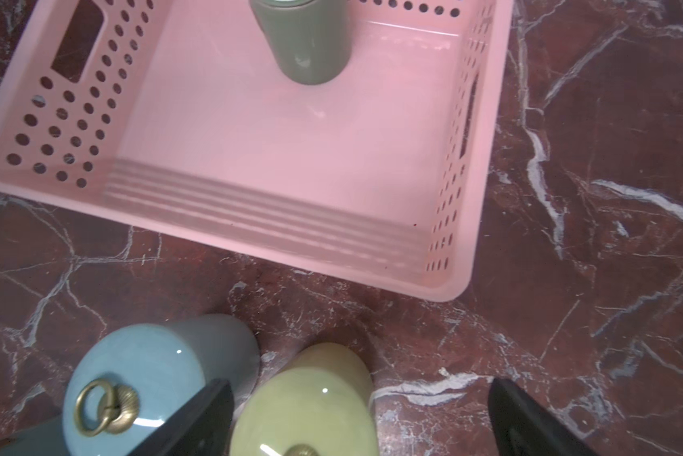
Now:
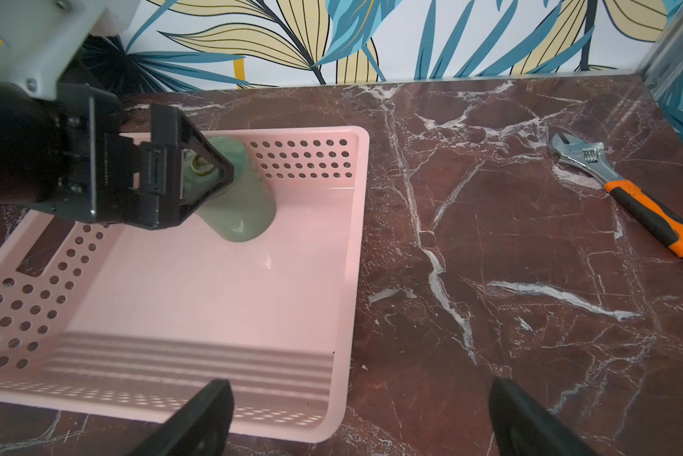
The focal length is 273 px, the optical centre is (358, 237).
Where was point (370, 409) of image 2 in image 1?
hidden
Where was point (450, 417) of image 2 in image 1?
[525, 301]
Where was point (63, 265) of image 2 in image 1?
[101, 75]
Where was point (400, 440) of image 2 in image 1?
[474, 311]
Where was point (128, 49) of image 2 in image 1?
out of view
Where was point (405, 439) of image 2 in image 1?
[478, 311]
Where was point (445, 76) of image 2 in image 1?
out of view
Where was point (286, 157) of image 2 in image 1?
out of view
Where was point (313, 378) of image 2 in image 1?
[395, 247]
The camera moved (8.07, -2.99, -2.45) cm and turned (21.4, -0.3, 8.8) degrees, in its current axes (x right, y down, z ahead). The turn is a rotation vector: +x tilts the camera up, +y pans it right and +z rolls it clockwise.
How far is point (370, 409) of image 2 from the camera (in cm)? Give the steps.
Match in image 1: hidden, so can't triangulate
Depth by eye ≈ 23.5 cm
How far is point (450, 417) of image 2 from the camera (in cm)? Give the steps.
Match in image 1: (525, 301)
Lens distortion: small, but non-square pixels can throw off triangulation
Depth by eye ≈ 22.7 cm
